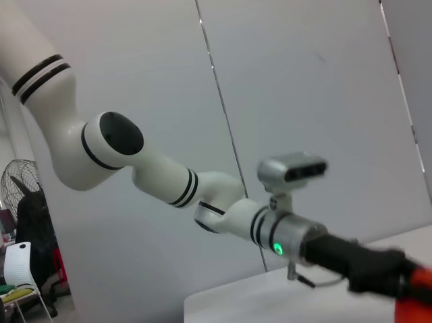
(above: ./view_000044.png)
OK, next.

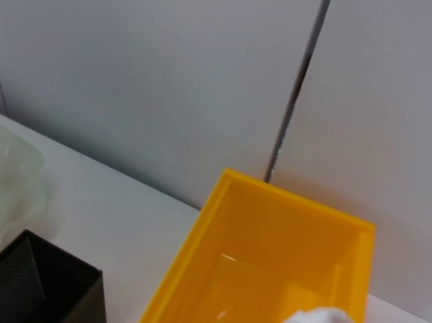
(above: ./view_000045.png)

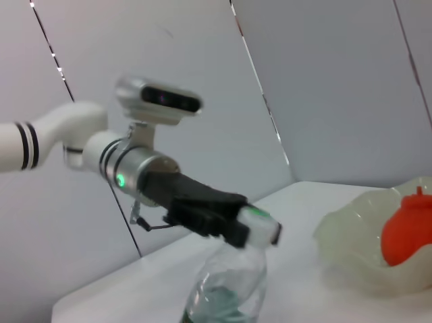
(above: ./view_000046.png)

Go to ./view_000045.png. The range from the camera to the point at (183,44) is 15 inches.
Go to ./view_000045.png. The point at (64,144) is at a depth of 23 inches.
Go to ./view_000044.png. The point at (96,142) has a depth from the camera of 20 inches.
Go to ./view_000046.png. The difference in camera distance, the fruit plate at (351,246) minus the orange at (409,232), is 4 inches.
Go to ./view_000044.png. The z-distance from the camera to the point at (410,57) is 36 inches.
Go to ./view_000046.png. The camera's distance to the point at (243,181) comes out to 39 inches.
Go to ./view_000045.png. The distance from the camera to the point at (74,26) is 18 inches.
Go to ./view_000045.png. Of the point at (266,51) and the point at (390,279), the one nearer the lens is the point at (266,51).
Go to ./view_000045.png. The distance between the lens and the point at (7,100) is 23 inches.
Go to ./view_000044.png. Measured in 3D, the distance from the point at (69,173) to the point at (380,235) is 29 inches.
